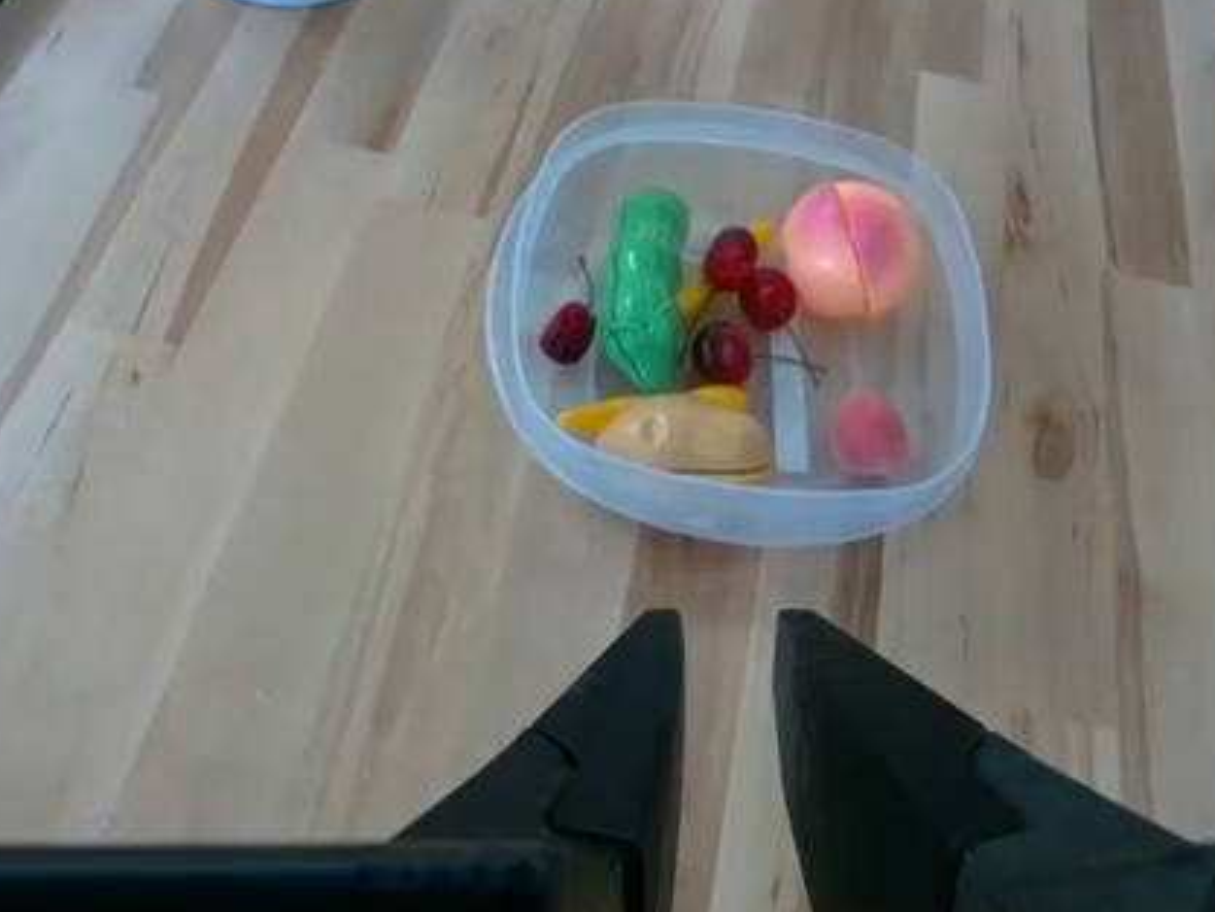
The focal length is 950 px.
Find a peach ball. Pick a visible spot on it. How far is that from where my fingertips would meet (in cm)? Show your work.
Where the fingertips would meet: at (748, 662), depth: about 11.0 cm
Peach ball: at (849, 228), depth: about 34.1 cm
Ahead = object depth - fingertip depth = 34.1 - 11.0 = 23.1 cm
Right of the fingertips: about 5.8 cm
Down from the fingertips: about -11.6 cm
Straight-line distance = sqrt(ahead^2 + right^2 + down^2) = sqrt(23.1^2 + 5.8^2 + (-11.6)^2) = 26.5 cm
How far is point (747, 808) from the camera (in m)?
0.293
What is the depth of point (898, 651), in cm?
32.3
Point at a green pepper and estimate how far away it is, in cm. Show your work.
Pixel: (642, 327)
Opposite edges: (605, 286), (677, 291)
Apparent size = sqrt((677 - 605)^2 + (291 - 286)^2) = 72 px
Physical size: about 2.7 cm
Distance = focal length * physical size / apparent size = 950 * 2.7 / 72 = 35.6 cm
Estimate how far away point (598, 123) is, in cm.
35.5
